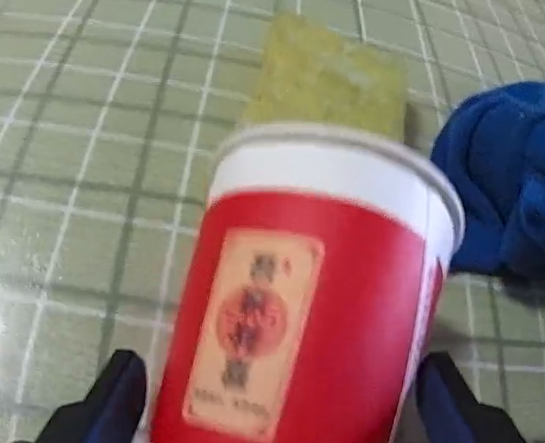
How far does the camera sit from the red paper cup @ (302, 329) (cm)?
Maybe 8.6 centimeters.
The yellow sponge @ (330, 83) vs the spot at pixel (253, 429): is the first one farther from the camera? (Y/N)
Y
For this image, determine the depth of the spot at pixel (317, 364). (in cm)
8.4 centimeters.
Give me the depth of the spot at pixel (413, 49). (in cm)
Looks like 24.0 centimeters.
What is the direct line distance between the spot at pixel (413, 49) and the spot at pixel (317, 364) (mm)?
It's about 206 millimeters.
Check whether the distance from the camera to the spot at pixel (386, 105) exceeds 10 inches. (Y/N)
N
